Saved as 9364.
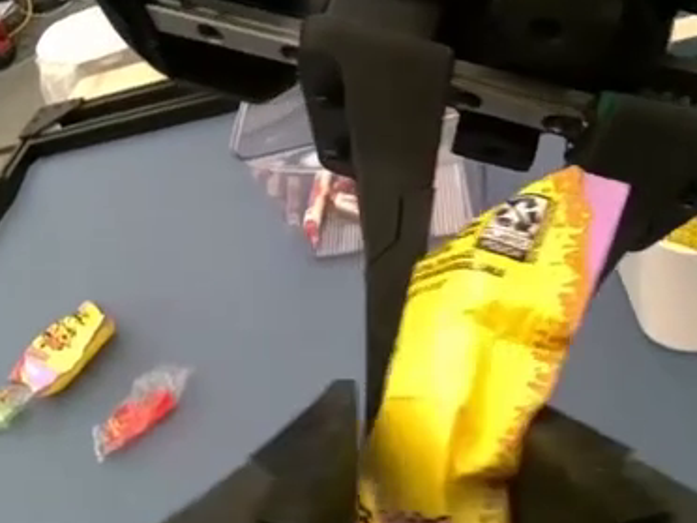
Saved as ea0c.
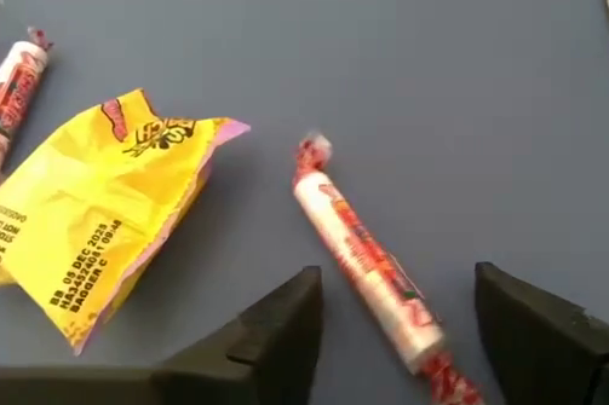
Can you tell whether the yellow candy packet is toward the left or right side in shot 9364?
right
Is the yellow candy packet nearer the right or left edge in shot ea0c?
left
